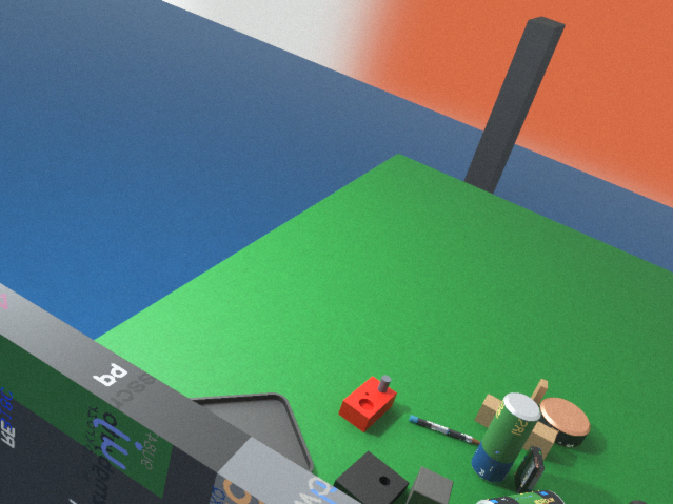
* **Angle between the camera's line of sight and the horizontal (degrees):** 29
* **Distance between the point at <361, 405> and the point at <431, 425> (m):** 0.115
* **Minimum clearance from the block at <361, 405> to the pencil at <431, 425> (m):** 0.033
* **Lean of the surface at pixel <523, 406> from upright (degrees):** 90
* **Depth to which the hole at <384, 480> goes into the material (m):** 0.014
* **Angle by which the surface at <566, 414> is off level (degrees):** 0
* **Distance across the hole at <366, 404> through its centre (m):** 0.024
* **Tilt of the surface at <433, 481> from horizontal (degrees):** 0
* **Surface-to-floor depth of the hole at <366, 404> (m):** 0.008
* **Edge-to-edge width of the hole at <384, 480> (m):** 0.016
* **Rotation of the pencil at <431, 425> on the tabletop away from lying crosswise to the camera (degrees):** 12
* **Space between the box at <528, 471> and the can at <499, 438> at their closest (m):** 0.015
